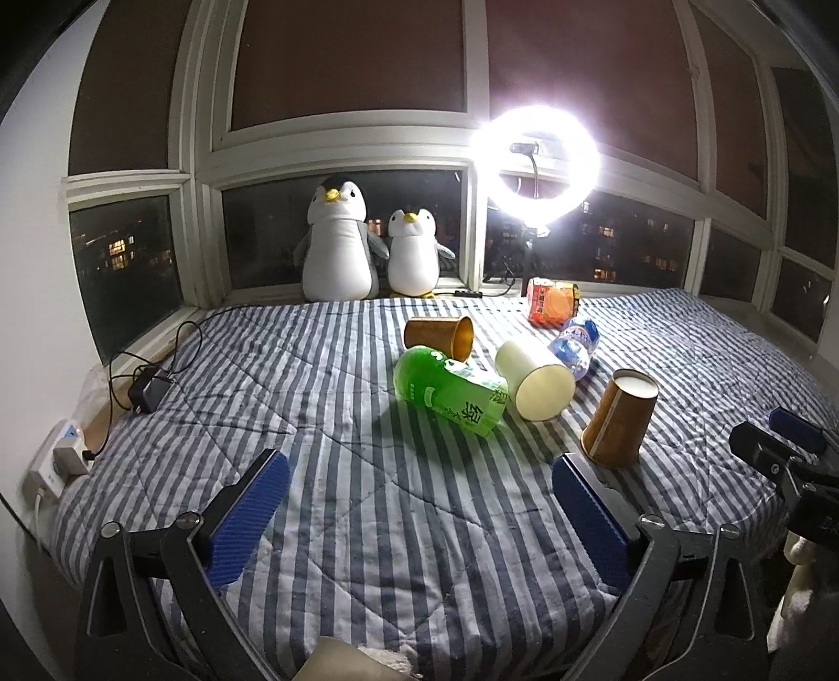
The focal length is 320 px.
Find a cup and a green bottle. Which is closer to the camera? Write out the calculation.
Cup: pixel (447, 334), depth ≈ 43.5 cm
Green bottle: pixel (467, 396), depth ≈ 31.9 cm
Comparison: 31.9 < 43.5
Answer: green bottle
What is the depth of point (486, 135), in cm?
54.6
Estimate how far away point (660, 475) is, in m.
0.259
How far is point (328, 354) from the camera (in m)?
0.493
